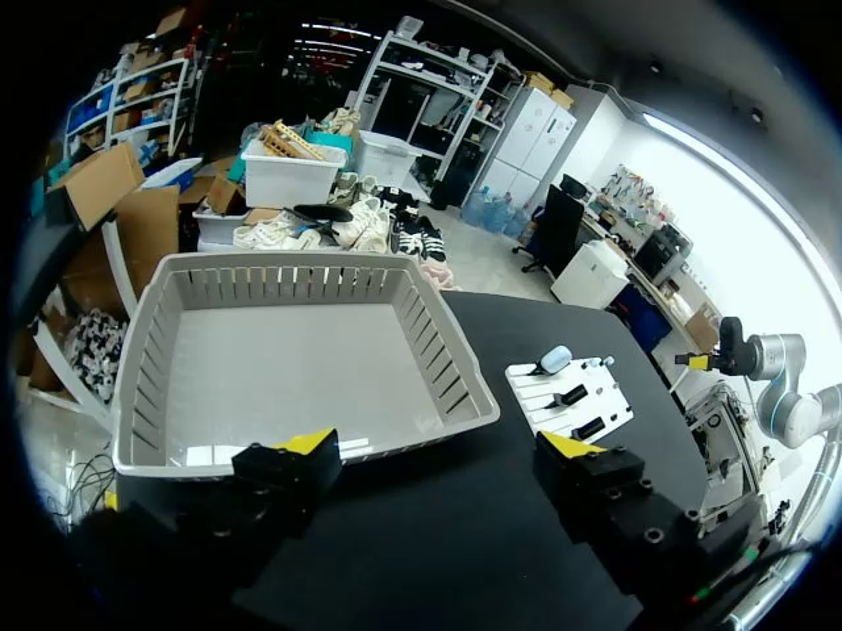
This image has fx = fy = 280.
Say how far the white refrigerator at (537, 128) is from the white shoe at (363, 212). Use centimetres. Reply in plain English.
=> Around 297.1 centimetres.
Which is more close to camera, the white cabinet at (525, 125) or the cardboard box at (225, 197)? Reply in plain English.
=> The cardboard box is the nearer one.
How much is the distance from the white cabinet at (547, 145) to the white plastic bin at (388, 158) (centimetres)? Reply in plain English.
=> 270.7 centimetres or so.
